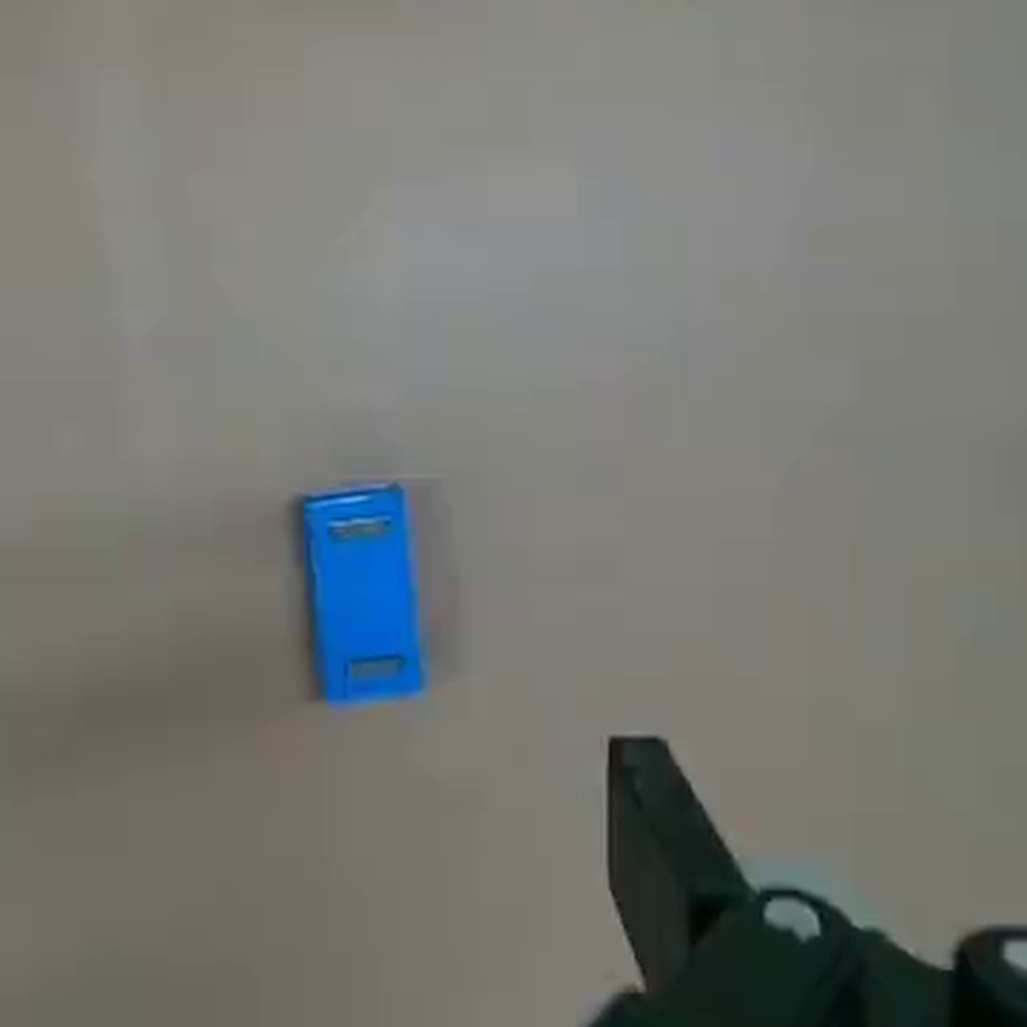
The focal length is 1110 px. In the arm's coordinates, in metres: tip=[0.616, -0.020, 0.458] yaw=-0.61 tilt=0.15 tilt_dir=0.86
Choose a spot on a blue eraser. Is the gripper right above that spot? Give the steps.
Blue eraser: at (359, 553)
Where the gripper would land: (329, 485)
Offset right in the picture ≈ 0.015 m
Offset up in the picture ≈ -0.032 m
Picture right, in the arm's axes = (cos(yaw), sin(yaw)) = (cos(-0.61), sin(-0.61)) = (0.820, -0.573)
Picture up, in the arm's axes = (-sin(yaw), cos(yaw)) = (0.573, 0.820)
Move = offset right × picture right + offset up × picture up = 0.015 × (0.820, -0.573) + (-0.032) × (0.573, 0.820) = (-0.006, -0.035) m
Goal = tip + move = (0.616, -0.020) + (-0.006, -0.035) = (0.610, -0.055) m
Distance to move = √((-0.006)² + (-0.035)²) = 0.036 m
Lined up (within 0.02 m)? 0.036 ≥ 0.02, so no
